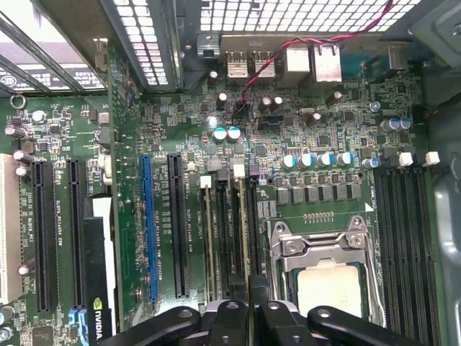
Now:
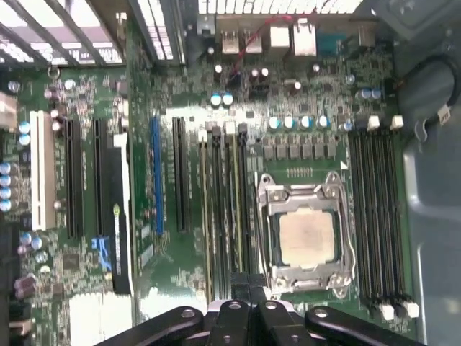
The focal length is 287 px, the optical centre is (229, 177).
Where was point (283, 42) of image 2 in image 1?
[302, 66]
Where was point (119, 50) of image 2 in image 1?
[100, 78]
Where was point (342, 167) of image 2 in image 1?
[367, 209]
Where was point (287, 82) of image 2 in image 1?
[304, 111]
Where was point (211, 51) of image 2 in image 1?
[214, 75]
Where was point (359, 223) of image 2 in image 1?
[388, 274]
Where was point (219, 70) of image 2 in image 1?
[223, 98]
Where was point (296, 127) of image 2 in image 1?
[314, 165]
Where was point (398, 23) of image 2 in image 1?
[445, 46]
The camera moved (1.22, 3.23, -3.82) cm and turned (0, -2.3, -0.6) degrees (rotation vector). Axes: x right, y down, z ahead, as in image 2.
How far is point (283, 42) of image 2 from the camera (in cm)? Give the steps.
Match in image 1: (302, 66)
Lens distortion: small
With the camera's turn undone = (302, 66) rotated by (0, 2.3, 0.6) degrees = (316, 66)
Disparity in x = 316 - 283 = 33 px
Pixels from centre = 316 - 229 = 87 px
Depth = (focal length · move right - pixels from centre · move ahead) / disparity = (287 · 1.22 - 87 · (-3.82)) / 33 = (350.14 - (-332.34)) / 33 = 682.48 / 33 = 20.7 cm
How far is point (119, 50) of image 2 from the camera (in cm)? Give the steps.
Match in image 1: (100, 78)
Lens distortion: small
With the camera's turn undone = (100, 78) rotated by (0, 2.3, 0.6) degrees = (115, 78)
Disparity in y = 78 - 50 = 28 px
Pixels from centre = 78 - 177 = -99 px
Depth = (focal length · move down - pixels from centre · move ahead) / disparity = (287 · 3.23 - (-99) · (-3.82)) / 28 = (927.01 - 378.18) / 28 = 548.83 / 28 = 19.6 cm
